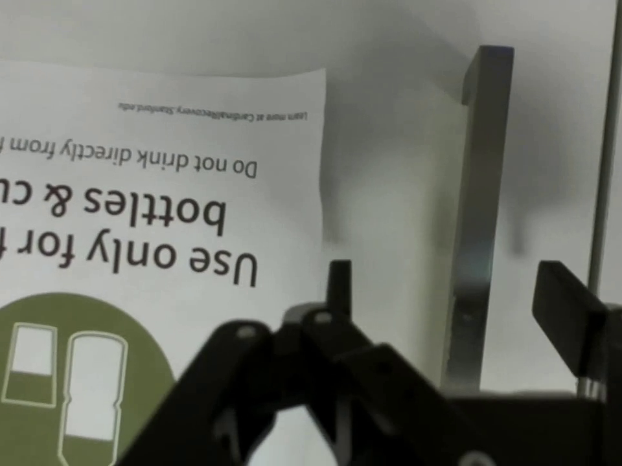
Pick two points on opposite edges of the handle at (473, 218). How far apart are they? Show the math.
True size: about 1.3 cm
Opposite edges: (458, 217), (496, 221)
Size in the image = sqrt((496 - 458)^2 + (221 - 217)^2) = 38 px
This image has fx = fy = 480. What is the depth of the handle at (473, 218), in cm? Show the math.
Distance = focal length * true size / size in the image = 480 * 1.3 / 38 = 16.4 cm
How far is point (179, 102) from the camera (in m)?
0.195
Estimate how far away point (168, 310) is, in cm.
19.3
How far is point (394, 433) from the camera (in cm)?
7.9
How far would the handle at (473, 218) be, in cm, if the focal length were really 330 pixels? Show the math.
Distance = focal length * true size / size in the image = 330 * 1.3 / 38 = 11.3 cm
